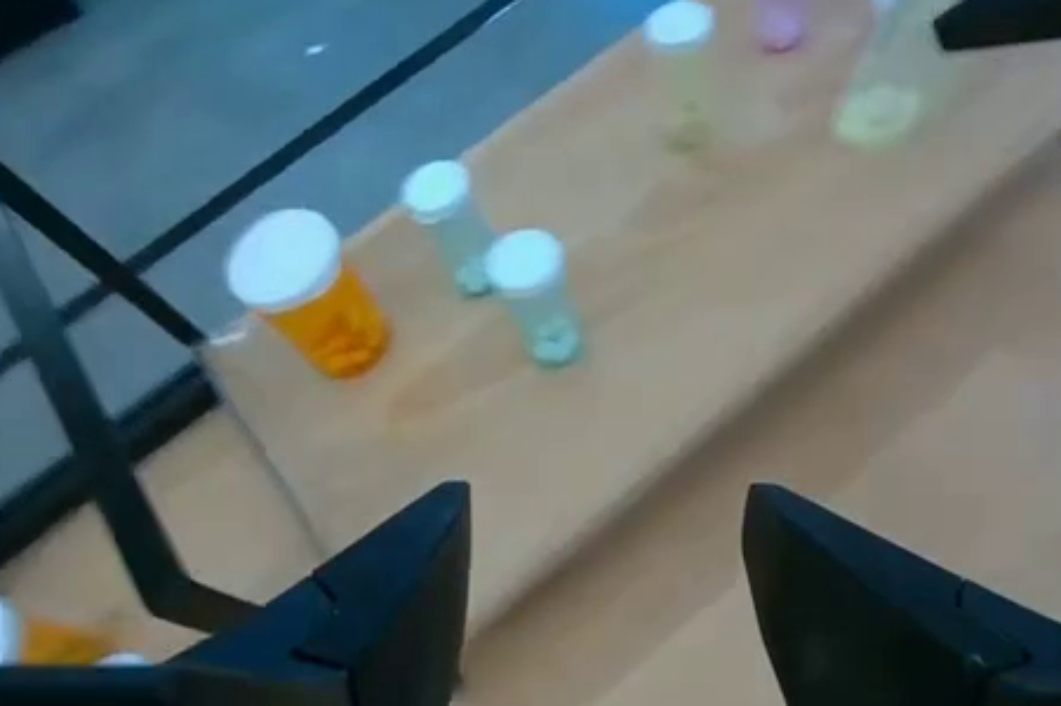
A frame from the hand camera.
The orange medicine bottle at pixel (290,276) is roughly 3.8 cm across.
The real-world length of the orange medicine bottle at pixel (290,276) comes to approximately 7.6 cm.
